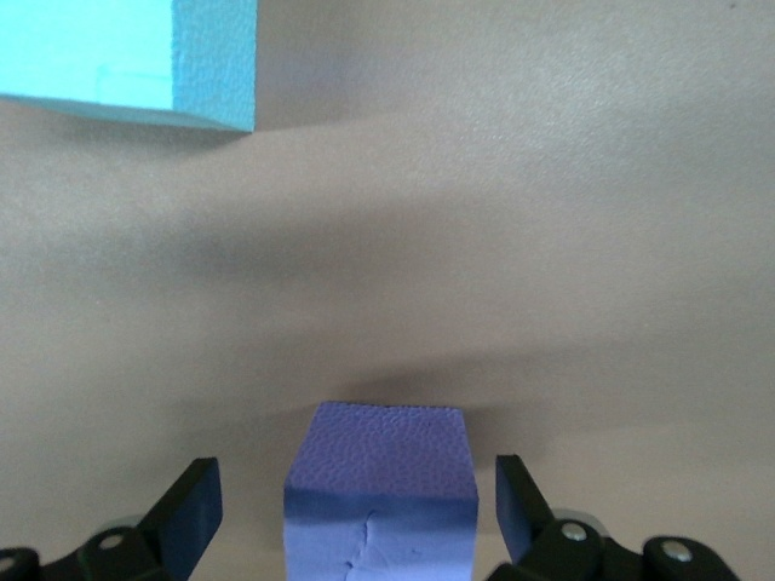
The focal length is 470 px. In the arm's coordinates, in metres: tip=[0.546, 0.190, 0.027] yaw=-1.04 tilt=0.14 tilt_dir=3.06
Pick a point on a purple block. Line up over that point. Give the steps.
Purple block: at (378, 490)
Where the gripper would land: (359, 462)
Offset right in the image ≈ 0.009 m
Offset up in the image ≈ 0.012 m (measured in the arm's xy plane; from this camera angle, the point appears below the landing spot)
Image right, in the arm's axes = (cos(yaw), sin(yaw)) = (cos(-1.04), sin(-1.04)) = (0.506, -0.862)
Image up, in the arm's axes = (-sin(yaw), cos(yaw)) = (0.862, 0.506)
Move = offset right × image right + offset up × image up = 0.009 × (0.506, -0.862) + 0.012 × (0.862, 0.506) = (0.015, -0.002) m
New position = tip + move = (0.546, 0.190) + (0.015, -0.002) = (0.561, 0.188) m
Length of the move = √(0.015² + (-0.002)²) = 0.015 m
Lined up before moving (within 0.02 m)? 0.015 < 0.02, so yes
